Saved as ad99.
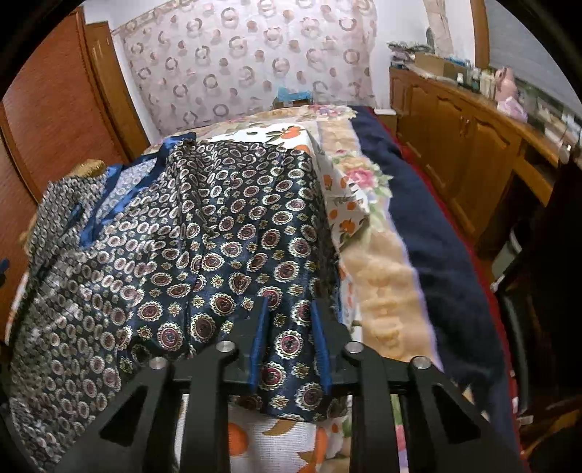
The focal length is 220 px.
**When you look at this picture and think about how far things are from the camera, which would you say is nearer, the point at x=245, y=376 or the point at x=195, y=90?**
point at x=245, y=376

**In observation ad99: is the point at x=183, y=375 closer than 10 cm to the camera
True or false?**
True

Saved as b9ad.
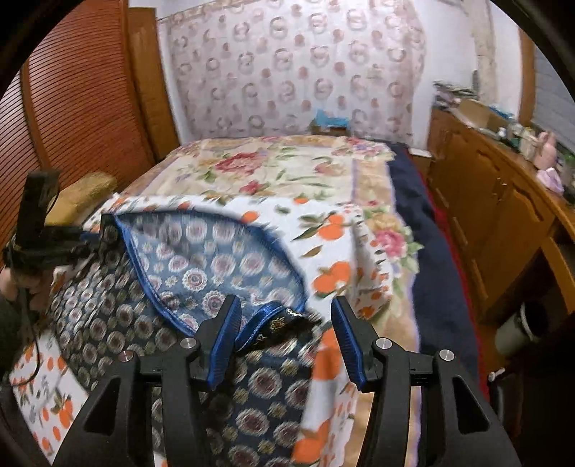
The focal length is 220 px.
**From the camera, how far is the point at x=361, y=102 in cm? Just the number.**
149.8

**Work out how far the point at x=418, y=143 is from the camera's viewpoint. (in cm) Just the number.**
160.2

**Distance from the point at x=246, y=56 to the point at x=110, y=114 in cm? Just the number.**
118.2

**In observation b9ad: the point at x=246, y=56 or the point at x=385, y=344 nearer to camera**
point at x=385, y=344

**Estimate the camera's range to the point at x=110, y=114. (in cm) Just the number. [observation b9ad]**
80.3

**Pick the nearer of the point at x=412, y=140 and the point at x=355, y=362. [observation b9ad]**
point at x=355, y=362

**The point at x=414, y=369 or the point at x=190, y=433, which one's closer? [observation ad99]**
point at x=190, y=433

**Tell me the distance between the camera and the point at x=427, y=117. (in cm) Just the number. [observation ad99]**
102.4

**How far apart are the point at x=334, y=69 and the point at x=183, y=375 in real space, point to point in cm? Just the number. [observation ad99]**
215.7

